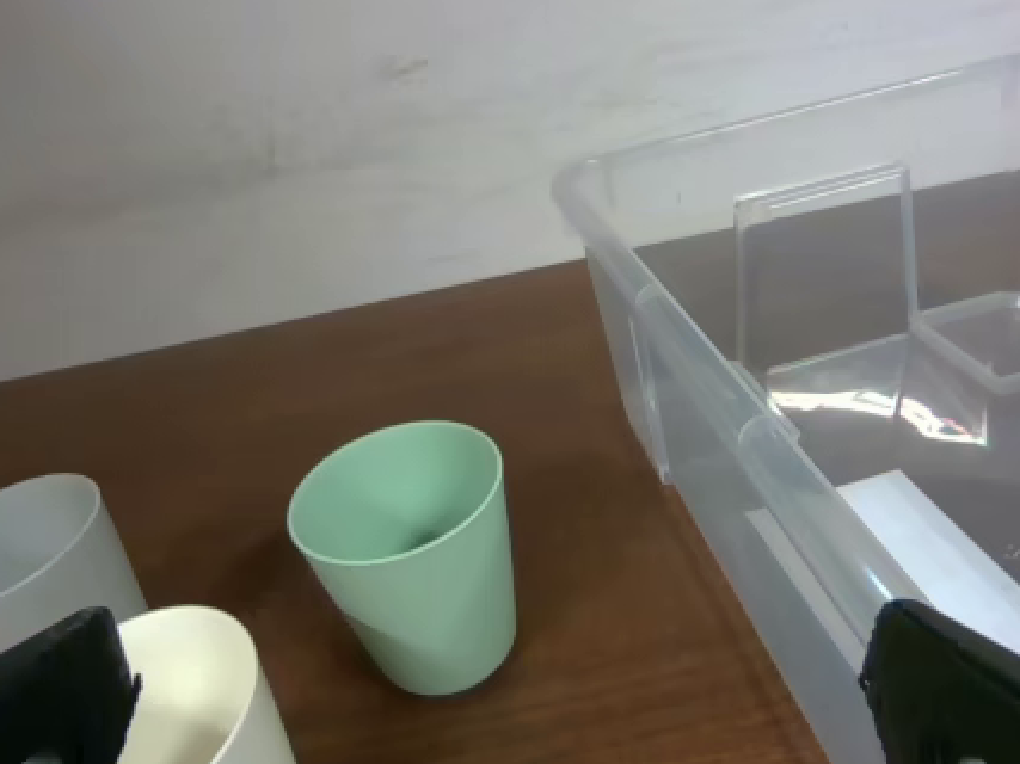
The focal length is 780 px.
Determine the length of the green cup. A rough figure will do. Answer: 10cm
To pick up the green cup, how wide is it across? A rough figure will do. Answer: 7cm
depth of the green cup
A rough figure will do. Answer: 32cm
